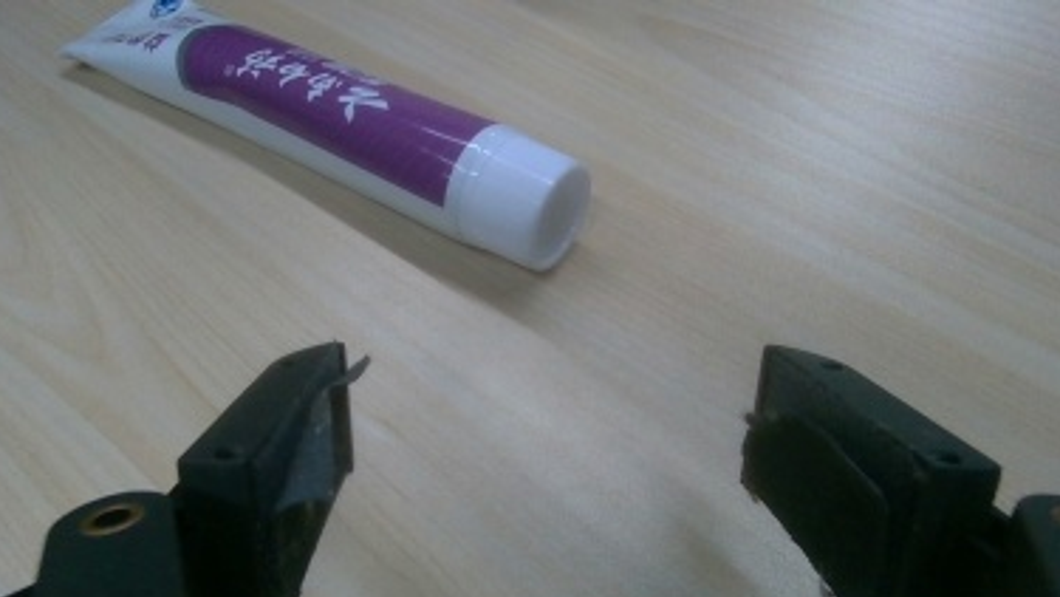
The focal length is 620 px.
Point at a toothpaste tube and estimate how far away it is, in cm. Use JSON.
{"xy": [442, 162], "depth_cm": 13.9}
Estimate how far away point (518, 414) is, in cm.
13.8
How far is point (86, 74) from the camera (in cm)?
21.8
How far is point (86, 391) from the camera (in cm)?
15.0
